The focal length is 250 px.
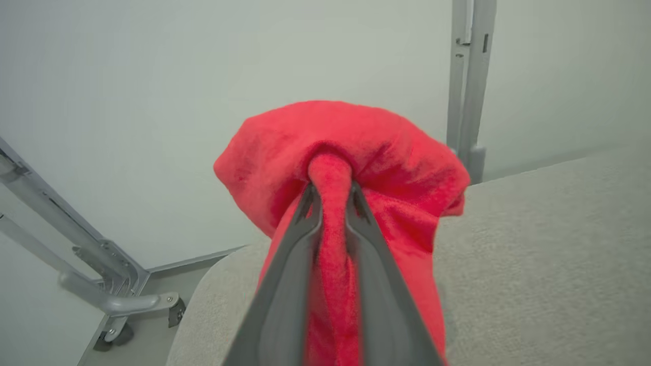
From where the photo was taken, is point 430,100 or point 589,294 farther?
point 430,100

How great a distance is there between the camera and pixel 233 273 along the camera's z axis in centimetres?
34.3

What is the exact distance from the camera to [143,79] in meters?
0.488

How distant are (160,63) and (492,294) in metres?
0.630

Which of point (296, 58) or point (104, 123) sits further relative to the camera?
point (104, 123)

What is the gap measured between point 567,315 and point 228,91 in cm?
59.0

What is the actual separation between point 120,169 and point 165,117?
217mm

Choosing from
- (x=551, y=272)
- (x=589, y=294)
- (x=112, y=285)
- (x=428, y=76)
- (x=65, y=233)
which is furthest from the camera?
(x=112, y=285)

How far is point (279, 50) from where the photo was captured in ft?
1.533

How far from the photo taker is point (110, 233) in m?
0.753

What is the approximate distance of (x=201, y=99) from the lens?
51.8cm

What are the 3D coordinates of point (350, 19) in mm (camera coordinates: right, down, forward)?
(45, -279, 441)

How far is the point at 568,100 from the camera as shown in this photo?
0.529 metres

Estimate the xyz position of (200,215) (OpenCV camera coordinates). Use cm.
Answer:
(-36.6, 12.2, 72.2)

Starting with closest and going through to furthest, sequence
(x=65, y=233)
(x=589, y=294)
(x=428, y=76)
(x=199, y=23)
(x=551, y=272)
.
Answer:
(x=589, y=294)
(x=551, y=272)
(x=199, y=23)
(x=428, y=76)
(x=65, y=233)

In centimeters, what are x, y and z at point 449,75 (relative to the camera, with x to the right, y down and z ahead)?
(25.6, -20.3, 50.4)

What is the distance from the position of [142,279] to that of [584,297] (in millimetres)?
1015

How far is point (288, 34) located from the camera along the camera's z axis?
451 millimetres

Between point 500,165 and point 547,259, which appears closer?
point 547,259

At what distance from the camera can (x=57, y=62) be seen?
0.459 metres

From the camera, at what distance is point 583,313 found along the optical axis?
7.71 inches

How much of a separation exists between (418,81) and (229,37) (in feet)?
1.244

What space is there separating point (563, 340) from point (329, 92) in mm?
487
